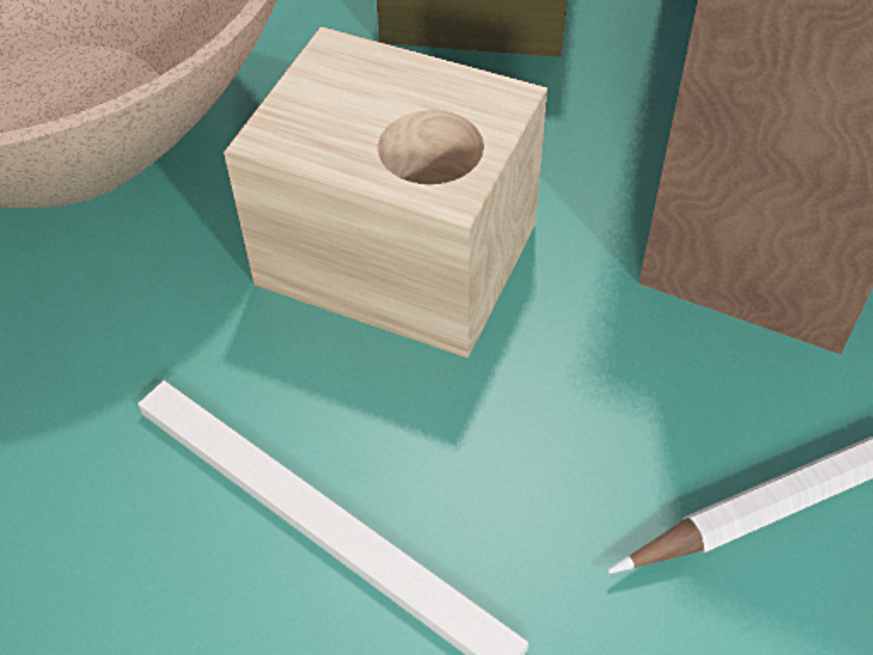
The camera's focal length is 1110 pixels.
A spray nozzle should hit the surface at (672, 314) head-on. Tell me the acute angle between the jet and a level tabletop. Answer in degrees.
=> 90
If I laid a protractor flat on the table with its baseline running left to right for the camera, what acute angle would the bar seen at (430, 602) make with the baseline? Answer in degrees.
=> 38
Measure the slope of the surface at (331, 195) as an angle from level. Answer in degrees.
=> 89
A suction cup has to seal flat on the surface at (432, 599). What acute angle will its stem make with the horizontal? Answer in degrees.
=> 90
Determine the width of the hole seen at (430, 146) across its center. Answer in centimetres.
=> 2.7
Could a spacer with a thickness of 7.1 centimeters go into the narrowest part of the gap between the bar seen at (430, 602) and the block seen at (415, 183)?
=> No.
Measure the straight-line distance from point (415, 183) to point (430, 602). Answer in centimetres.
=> 10.0
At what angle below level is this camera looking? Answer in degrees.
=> 53
